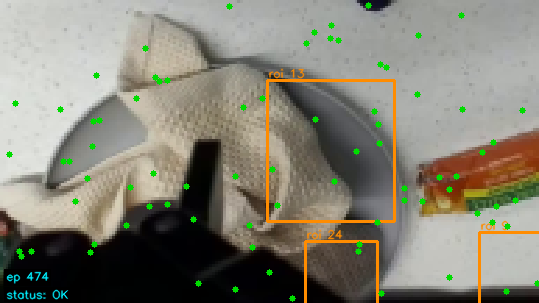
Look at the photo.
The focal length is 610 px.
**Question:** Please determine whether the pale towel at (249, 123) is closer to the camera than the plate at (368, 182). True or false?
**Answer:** true

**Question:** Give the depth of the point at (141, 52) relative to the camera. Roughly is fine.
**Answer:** 38 cm

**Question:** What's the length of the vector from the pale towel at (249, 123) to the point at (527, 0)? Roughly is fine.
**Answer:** 19 cm

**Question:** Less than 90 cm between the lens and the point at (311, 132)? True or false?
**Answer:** true

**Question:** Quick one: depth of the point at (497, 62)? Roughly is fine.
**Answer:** 40 cm

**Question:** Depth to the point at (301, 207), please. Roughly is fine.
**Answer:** 37 cm

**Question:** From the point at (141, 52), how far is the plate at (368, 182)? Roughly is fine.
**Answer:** 19 cm

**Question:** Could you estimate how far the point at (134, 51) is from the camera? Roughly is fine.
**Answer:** 38 cm

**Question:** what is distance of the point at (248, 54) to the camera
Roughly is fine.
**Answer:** 40 cm

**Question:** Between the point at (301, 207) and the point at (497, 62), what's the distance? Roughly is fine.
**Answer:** 17 cm

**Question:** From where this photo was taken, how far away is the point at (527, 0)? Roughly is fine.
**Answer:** 38 cm

